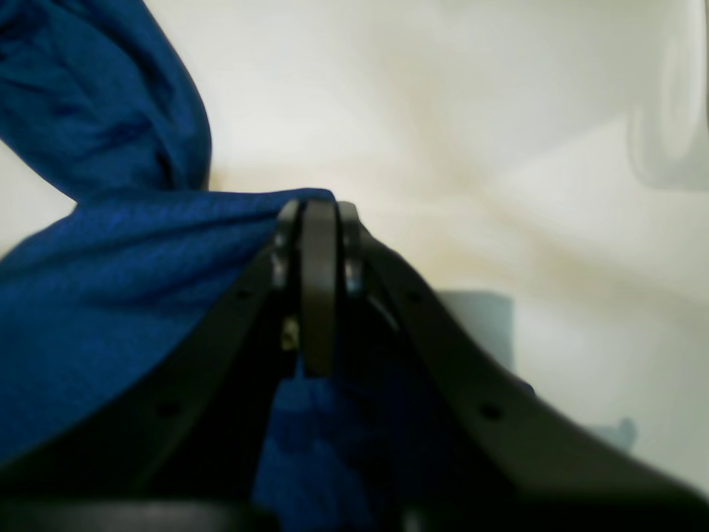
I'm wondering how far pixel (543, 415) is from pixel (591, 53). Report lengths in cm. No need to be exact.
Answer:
18
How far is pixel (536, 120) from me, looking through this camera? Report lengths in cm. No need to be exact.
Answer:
18
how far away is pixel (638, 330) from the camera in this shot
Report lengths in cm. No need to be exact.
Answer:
18
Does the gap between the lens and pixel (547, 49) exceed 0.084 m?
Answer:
yep
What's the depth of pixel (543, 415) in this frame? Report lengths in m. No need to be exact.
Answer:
0.06
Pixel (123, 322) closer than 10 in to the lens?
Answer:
yep
